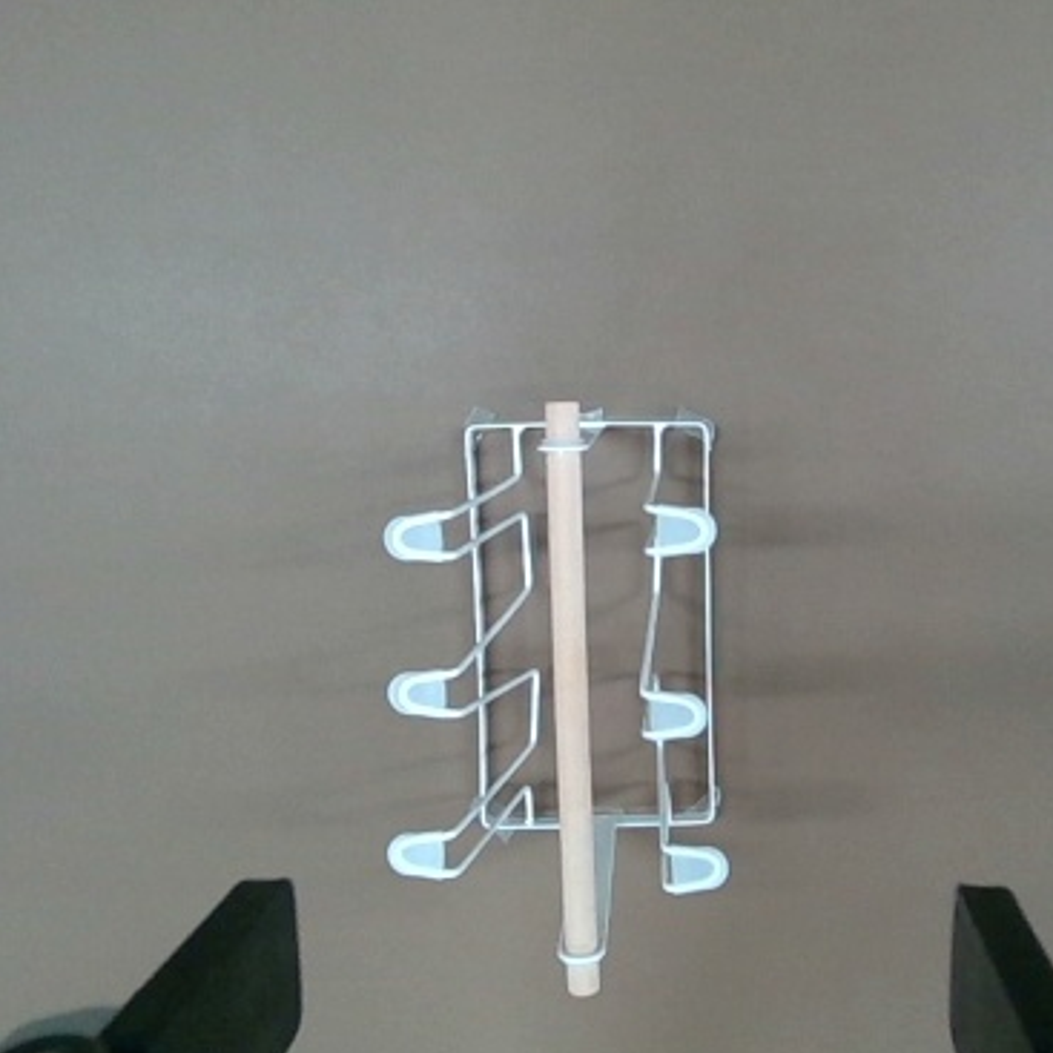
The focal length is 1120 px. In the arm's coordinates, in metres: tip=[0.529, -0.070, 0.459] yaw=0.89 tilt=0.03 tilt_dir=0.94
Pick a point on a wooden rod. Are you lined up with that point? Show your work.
Wooden rod: pixel (560, 417)
Spot straight below the gripper: (655, 575)
Offset right in the picture ~ -0.035 m
Offset up in the picture ~ 0.084 m
Picture right, in the arm's axes = (cos(yaw), sin(yaw)) = (cos(0.89), sin(0.89)) = (0.629, 0.777)
Picture up, in the arm's axes = (-sin(yaw), cos(yaw)) = (-0.777, 0.629)
Move = offset right * picture right + offset up * picture up = -0.035 * (0.629, 0.777) + 0.084 * (-0.777, 0.629) = (-0.087, 0.026) m
Goal = tip + move = (0.529, -0.070) + (-0.087, 0.026) = (0.442, -0.044) m
Distance to move = sqrt((-0.087)**2 + 0.026**2) = 0.091 m
Lined up (within 0.02 m)? 0.091 >= 0.02, so no
